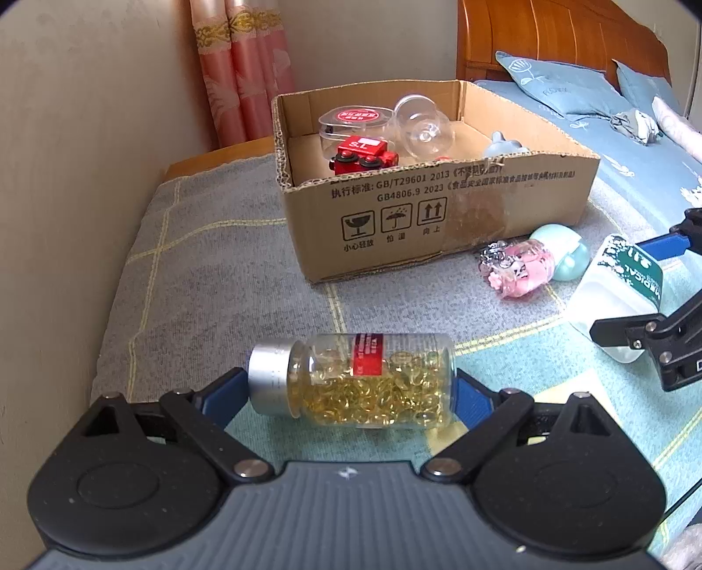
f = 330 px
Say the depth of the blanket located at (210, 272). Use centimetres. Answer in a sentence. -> That's 23.6 cm.
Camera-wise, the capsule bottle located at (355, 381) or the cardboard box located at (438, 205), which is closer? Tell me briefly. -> Should be the capsule bottle.
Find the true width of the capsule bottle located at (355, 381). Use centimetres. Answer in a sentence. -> It's about 4.0 cm across.
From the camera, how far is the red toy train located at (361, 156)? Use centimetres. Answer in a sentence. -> That's 25.4 cm.
